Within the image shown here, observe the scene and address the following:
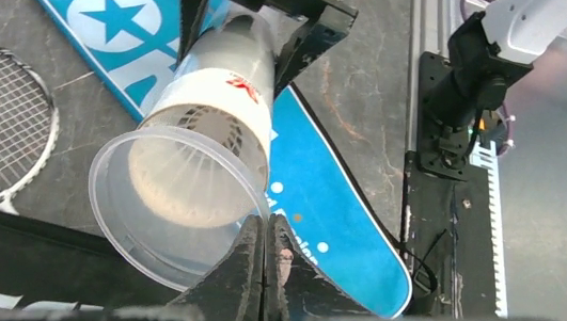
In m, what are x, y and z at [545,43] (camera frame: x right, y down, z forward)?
(0.267, -0.120, 0.476)

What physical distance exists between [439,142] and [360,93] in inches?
4.68

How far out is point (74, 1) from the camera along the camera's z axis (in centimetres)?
52.3

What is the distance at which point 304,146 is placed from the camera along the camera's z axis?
506 mm

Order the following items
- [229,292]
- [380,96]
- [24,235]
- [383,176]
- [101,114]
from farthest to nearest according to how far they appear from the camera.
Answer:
[380,96] > [383,176] > [101,114] > [24,235] > [229,292]

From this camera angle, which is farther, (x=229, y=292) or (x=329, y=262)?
(x=329, y=262)

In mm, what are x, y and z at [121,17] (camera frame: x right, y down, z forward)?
(-189, -166, 533)

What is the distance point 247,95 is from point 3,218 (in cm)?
28.0

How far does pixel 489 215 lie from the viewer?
0.574 m

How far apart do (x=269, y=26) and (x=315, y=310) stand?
0.332m

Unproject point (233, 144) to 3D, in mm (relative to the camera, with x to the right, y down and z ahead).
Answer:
(-22, -7, 199)

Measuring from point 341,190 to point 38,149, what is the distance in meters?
0.305

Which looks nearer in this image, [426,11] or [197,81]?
[197,81]

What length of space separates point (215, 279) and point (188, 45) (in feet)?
0.863

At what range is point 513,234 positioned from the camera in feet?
1.880

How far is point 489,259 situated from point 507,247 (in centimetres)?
3.5

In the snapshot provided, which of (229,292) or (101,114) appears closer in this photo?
(229,292)

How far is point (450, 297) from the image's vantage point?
0.505m

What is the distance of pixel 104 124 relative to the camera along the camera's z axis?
0.488 metres

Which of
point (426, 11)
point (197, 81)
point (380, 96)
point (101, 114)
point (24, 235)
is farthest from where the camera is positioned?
point (426, 11)

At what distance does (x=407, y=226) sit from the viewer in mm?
535

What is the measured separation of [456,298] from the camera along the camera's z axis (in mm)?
506

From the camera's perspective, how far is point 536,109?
27.28 inches
